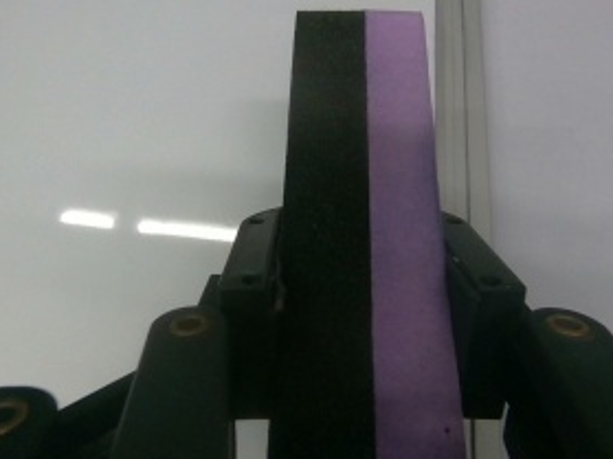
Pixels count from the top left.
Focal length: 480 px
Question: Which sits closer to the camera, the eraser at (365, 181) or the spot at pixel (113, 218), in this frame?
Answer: The eraser at (365, 181)

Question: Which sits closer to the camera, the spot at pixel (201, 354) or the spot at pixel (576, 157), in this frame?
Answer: The spot at pixel (201, 354)

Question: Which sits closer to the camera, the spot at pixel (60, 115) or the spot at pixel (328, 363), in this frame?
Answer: The spot at pixel (328, 363)

